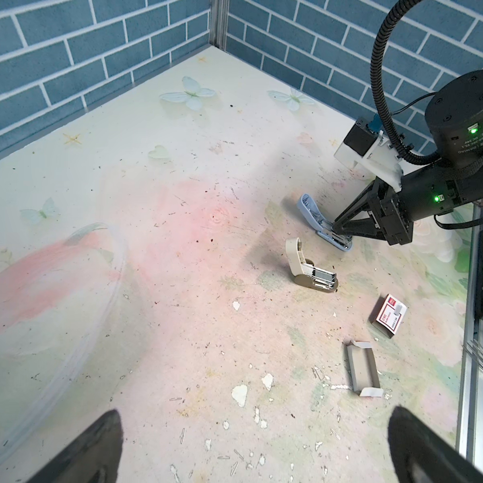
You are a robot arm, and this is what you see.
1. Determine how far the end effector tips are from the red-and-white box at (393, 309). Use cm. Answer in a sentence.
The separation between the fingertips and the red-and-white box measures 35.2 cm.
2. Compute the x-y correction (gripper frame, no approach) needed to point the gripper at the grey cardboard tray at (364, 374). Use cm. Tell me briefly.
Shift 14.1 cm right and 17.8 cm down.
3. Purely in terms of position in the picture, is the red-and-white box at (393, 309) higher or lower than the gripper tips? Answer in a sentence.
In the picture, the red-and-white box at (393, 309) appears higher than the gripper tips.
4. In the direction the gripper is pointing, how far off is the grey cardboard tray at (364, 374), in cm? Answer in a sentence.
Along where the gripper points, the separation between its tips and the grey cardboard tray is 18.0 cm.
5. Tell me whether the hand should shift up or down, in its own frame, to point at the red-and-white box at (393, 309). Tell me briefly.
It's down in the gripper's frame.
